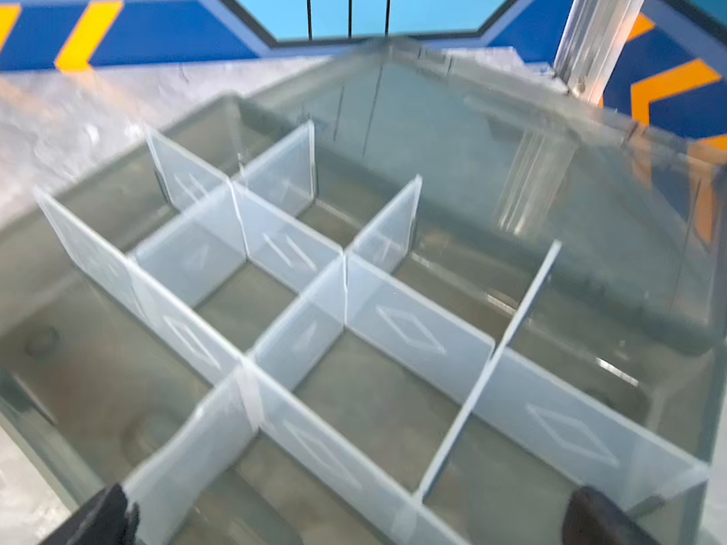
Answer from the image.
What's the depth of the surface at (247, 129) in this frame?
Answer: 30 centimeters
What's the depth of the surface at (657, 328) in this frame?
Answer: 21 centimeters
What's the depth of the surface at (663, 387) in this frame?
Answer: 22 centimeters
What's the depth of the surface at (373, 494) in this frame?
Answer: 15 centimeters
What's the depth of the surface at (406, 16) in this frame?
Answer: 42 centimeters
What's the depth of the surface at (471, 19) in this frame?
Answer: 43 centimeters
